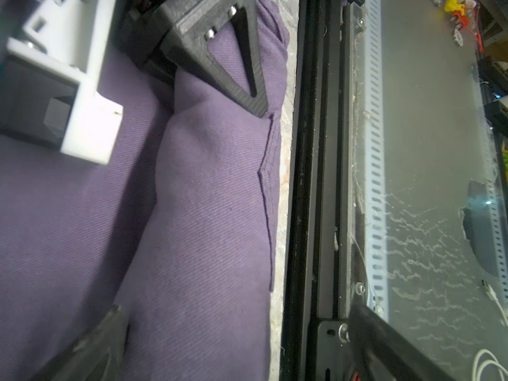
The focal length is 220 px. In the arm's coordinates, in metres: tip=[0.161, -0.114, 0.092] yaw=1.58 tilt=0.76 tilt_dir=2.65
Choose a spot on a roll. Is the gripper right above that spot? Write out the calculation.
Roll: at (198, 206)
Spot straight below the gripper: (225, 299)
Error right in the image ~ -0.013 m
Error up in the image ~ 0.043 m
Image right, in the arm's axes = (cos(yaw), sin(yaw)) = (cos(1.58), sin(1.58)) = (-0.009, 1.000)
Image up, in the arm's axes = (-sin(yaw), cos(yaw)) = (-1.000, -0.009)
Move = error right * image right + error up * image up = -0.013 * (-0.009, 1.000) + 0.043 * (-1.000, -0.009) = (-0.043, -0.013) m
Goal = tip + move = (0.161, -0.114) + (-0.043, -0.013) = (0.118, -0.127) m
Length of the move = sqrt((-0.043)**2 + (-0.013)**2) = 0.045 m
Lined up (within 0.02 m)? 0.045 >= 0.02, so no
